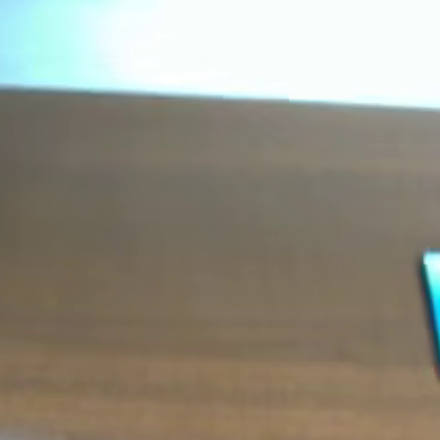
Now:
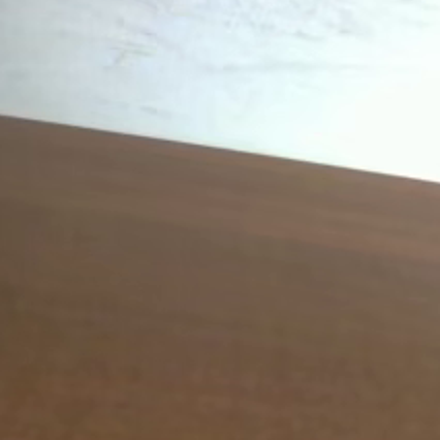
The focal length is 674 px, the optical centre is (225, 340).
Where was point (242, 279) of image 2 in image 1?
[260, 201]
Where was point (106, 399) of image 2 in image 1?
[192, 284]
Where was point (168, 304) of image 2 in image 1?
[218, 224]
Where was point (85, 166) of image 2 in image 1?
[150, 126]
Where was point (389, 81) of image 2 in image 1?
[353, 39]
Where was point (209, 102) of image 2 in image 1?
[228, 65]
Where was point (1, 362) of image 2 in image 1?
[133, 269]
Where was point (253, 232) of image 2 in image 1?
[265, 165]
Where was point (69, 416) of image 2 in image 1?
[175, 295]
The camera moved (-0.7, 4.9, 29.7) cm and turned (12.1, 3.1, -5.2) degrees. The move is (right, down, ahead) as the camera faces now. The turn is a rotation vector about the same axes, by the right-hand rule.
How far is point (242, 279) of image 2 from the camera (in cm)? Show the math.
In image 1: (260, 201)
Lens distortion: small
Without the rotation = (260, 201) rotated by (-12.1, -3.1, 5.2) degrees = (229, 347)
Parallax in y = 347 − 279 = 68 px
Pixels from centre = 347 − 340 = 7 px
Depth = (focal length × move down − pixels from centre × move ahead) / parallax = (674 × 4.9 − 7 × 29.7) / 68 = (3302.6 − 207.9) / 68 = 3094.7 / 68 = 45.5 cm
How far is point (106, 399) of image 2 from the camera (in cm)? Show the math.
In image 1: (192, 284)
Lens distortion: small
Without the rotation = (192, 284) rotated by (-12.1, -3.1, 5.2) degrees = (154, 422)
Parallax in x = 154 − 106 = 48 px
Pixels from centre = 154 − 225 = -71 px
Depth = (focal length × move right − pixels from centre × move ahead) / parallax = (674 × (-0.7) − (-71) × 29.7) / 48 = (-471.8 − (-2108.7)) / 48 = 1636.9 / 48 = 34.1 cm
